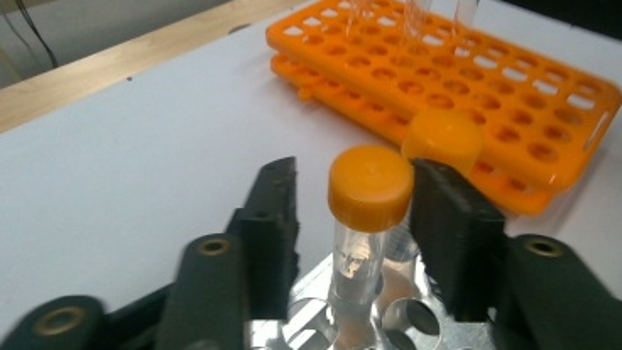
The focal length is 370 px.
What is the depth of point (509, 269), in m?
0.07
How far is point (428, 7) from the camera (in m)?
0.24
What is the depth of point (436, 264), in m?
0.08
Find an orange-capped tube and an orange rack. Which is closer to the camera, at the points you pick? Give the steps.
Orange-capped tube: pixel (371, 171), depth ≈ 7.4 cm
Orange rack: pixel (543, 107), depth ≈ 24.2 cm
Depths: 7.4 < 24.2
Closer: orange-capped tube
